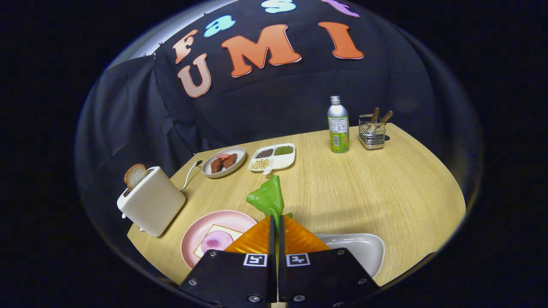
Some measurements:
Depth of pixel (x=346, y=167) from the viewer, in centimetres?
It's 35.5 centimetres away.
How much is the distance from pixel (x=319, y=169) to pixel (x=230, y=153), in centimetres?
About 42.3 centimetres, straight-line.
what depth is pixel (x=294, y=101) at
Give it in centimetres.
It's roughly 64.1 centimetres from the lens.
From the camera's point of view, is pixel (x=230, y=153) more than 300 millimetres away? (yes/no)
yes
